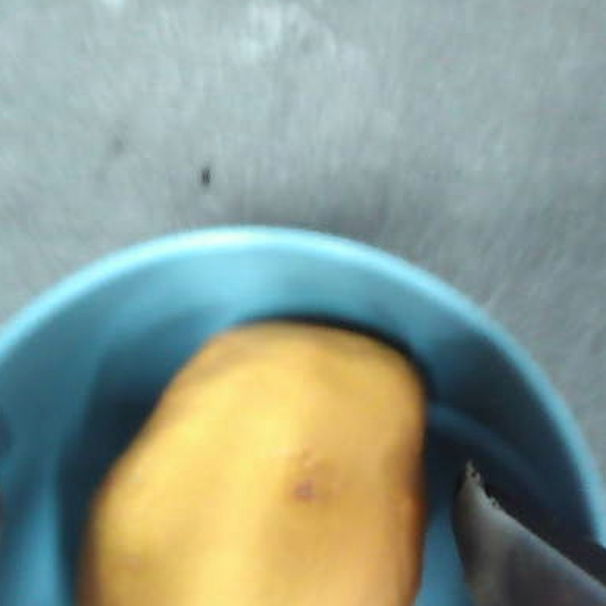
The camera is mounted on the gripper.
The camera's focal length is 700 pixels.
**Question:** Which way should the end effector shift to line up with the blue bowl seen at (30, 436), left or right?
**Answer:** Left

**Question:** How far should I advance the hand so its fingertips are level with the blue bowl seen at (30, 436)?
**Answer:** 1.0 cm

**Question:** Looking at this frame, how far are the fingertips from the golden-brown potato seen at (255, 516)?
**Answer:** 1.8 cm

